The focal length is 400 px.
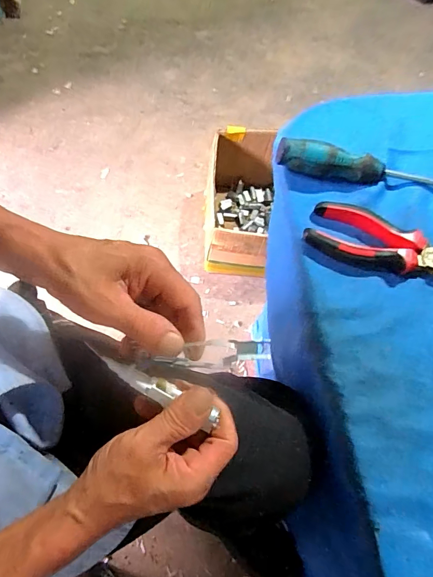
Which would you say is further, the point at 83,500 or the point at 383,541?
the point at 383,541

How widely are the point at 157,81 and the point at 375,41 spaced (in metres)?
0.773

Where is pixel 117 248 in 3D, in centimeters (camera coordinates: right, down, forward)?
(-7.5, -2.6, 29.2)

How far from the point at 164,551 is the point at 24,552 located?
66.5 cm

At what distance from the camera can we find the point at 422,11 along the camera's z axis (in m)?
1.638

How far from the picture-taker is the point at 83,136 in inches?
49.62

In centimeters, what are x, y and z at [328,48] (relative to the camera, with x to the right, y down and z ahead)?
(36.0, -78.5, 152.3)

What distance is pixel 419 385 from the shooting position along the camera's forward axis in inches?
14.06

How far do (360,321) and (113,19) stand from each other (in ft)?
5.012

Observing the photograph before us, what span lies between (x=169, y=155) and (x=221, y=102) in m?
0.277

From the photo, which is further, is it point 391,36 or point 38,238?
point 391,36

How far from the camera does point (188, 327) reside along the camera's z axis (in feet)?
1.011

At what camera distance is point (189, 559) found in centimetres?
77.2

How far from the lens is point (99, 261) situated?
28.4 centimetres

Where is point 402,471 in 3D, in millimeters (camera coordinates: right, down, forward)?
(148, 152, 320)

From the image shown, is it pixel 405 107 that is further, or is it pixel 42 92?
pixel 42 92

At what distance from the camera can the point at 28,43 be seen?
1370 mm

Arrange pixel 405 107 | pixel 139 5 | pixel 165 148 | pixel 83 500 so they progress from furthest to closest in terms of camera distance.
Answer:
pixel 139 5 → pixel 165 148 → pixel 405 107 → pixel 83 500

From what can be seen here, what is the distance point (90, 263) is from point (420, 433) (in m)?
0.301

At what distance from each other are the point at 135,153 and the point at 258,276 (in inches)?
21.43

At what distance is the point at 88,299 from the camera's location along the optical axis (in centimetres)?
27.1

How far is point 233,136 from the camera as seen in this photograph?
107.4 centimetres

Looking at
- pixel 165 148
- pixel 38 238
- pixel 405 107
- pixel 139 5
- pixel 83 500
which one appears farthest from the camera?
pixel 139 5
